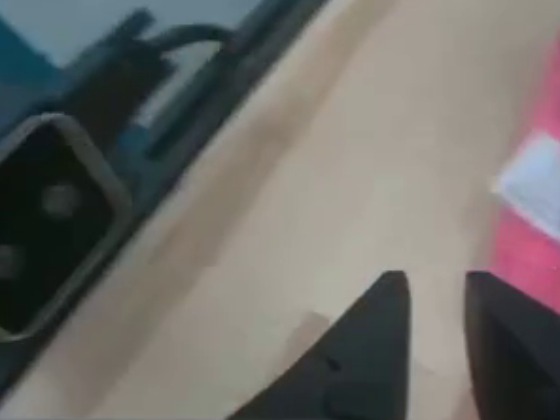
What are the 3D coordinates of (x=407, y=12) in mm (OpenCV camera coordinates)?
(46, -70, 213)

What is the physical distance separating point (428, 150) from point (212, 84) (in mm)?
75

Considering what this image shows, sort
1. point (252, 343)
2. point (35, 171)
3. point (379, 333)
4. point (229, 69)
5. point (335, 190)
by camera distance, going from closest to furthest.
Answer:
1. point (379, 333)
2. point (35, 171)
3. point (252, 343)
4. point (335, 190)
5. point (229, 69)

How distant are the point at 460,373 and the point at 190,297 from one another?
0.072 m

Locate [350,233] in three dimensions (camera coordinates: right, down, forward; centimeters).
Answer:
(2.0, 0.7, 17.0)

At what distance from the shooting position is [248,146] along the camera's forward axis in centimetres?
19.2

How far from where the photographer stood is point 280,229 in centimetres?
17.5

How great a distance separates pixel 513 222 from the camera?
158 millimetres

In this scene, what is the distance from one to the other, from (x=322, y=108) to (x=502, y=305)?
0.395ft

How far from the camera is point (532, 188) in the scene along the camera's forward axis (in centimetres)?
15.7

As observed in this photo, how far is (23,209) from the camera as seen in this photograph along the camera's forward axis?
138 mm

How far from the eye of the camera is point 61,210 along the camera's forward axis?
0.481 ft

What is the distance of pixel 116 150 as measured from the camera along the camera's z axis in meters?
0.174

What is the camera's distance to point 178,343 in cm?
16.2

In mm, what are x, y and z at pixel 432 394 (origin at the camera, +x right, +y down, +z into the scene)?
(36, 44, 144)

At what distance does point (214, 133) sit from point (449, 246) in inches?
3.18

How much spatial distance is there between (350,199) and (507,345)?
103 millimetres

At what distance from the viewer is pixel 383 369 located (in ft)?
0.227

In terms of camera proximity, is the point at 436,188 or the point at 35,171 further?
the point at 436,188

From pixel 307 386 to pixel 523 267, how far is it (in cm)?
10.6

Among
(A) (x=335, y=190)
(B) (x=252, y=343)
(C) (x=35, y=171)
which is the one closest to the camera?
(C) (x=35, y=171)

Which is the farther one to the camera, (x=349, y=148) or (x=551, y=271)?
(x=349, y=148)

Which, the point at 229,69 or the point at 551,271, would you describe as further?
the point at 229,69
